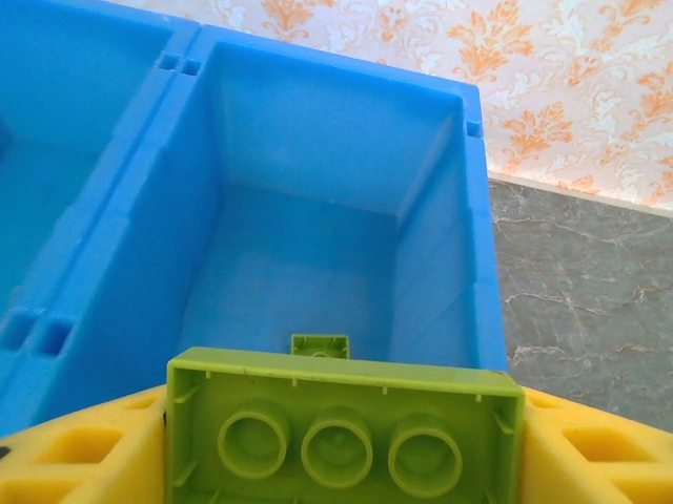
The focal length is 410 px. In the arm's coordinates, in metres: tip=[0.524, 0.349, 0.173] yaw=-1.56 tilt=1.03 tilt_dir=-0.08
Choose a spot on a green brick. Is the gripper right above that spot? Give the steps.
Green brick: pixel (320, 344)
Where the gripper would land: (342, 402)
Offset right in the picture ≈ 0.005 m, ignoring height (the point only appears left of the landing spot because of the viewpoint)
Offset up in the picture ≈ 0.057 m
Picture right, in the arm's axes = (cos(yaw), sin(yaw)) = (cos(-1.56), sin(-1.56)) = (0.011, -1.000)
Picture up, in the arm's axes = (-sin(yaw), cos(yaw)) = (1.000, 0.011)
Move = offset right × picture right + offset up × picture up = 0.005 × (0.011, -1.000) + 0.057 × (1.000, 0.011) = (0.057, -0.004) m
Goal = tip + move = (0.524, 0.349) + (0.057, -0.004) = (0.581, 0.345) m
Length of the move = √(0.057² + (-0.004)²) = 0.057 m
Lined up (within 0.02 m)? 0.057 ≥ 0.02, so no
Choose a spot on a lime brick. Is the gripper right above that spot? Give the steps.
Lime brick: pixel (343, 426)
Where the gripper would land: (342, 402)
Offset right in the picture ≈ -0.003 m
Offset up in the picture ≈ -0.008 m
Picture right, in the arm's axes = (cos(yaw), sin(yaw)) = (cos(-1.56), sin(-1.56)) = (0.011, -1.000)
Picture up, in the arm's axes = (-sin(yaw), cos(yaw)) = (1.000, 0.011)
Move = offset right × picture right + offset up × picture up = -0.003 × (0.011, -1.000) + (-0.008) × (1.000, 0.011) = (-0.008, 0.003) m
Goal = tip + move = (0.524, 0.349) + (-0.008, 0.003) = (0.516, 0.352) m
Length of the move = √((-0.008)² + 0.003²) = 0.009 m
Lined up (within 0.02 m)? 0.009 < 0.02, so yes
